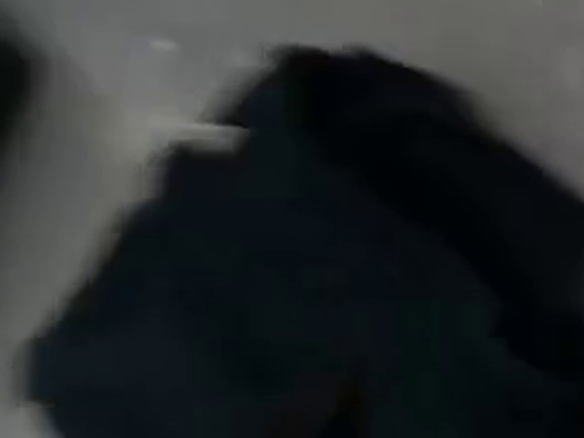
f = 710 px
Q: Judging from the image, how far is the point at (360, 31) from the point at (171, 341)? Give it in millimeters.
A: Approx. 121 mm
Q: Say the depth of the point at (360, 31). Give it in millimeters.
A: Approx. 245 mm
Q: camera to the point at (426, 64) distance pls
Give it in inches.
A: Approx. 8.8 in
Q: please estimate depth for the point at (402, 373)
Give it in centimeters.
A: Approx. 17.5 cm
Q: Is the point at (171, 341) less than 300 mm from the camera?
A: Yep
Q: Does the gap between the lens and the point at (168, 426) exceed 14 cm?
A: Yep
